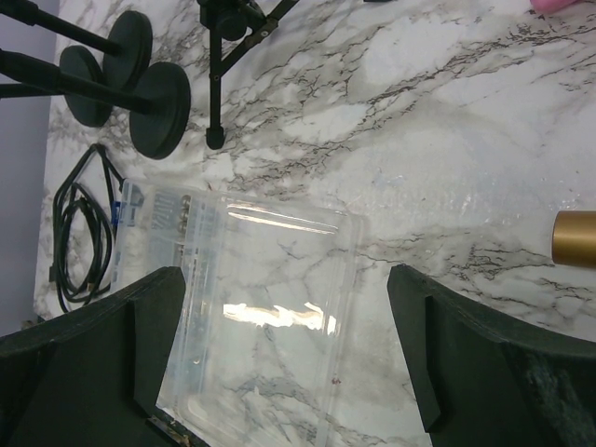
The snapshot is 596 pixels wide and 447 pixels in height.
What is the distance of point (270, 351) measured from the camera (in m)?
0.296

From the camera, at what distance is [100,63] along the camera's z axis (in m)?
0.537

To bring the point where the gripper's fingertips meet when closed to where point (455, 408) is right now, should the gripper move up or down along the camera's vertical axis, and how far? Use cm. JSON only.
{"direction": "down", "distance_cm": 2.5}

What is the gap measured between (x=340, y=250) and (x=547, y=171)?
0.131m

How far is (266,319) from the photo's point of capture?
0.301 metres

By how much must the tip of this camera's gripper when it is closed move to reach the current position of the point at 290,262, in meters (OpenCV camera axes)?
(-0.002, 0.009, 0.139)

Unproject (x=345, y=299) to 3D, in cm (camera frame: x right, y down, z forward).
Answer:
(3.2, 5.1, 25.4)

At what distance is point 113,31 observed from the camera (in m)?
0.488

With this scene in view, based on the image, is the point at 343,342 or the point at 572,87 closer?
the point at 572,87

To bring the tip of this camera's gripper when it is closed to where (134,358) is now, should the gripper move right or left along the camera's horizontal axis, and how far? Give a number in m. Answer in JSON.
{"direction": "left", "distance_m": 0.041}

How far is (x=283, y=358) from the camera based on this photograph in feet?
0.940

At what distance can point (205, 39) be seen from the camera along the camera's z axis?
378mm

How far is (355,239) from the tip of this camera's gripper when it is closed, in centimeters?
11.2

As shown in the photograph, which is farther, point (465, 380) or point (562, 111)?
point (562, 111)

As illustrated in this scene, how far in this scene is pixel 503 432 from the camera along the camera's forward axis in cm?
7.1

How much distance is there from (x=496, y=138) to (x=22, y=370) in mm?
219

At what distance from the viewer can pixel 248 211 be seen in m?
0.320

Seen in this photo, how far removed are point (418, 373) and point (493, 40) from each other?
18.8 centimetres

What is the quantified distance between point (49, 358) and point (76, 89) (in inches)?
14.21

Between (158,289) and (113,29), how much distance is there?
20.05 inches

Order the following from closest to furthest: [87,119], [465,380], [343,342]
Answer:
[465,380], [343,342], [87,119]

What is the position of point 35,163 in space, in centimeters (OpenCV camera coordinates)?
(-52.4, -12.3, 71.5)

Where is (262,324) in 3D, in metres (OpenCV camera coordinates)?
(-0.032, 0.082, 0.303)

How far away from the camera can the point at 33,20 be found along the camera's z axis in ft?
1.310

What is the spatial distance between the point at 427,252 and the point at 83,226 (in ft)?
1.734

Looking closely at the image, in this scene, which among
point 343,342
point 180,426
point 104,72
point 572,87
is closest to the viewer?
point 572,87

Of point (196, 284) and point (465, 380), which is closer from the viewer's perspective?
point (465, 380)
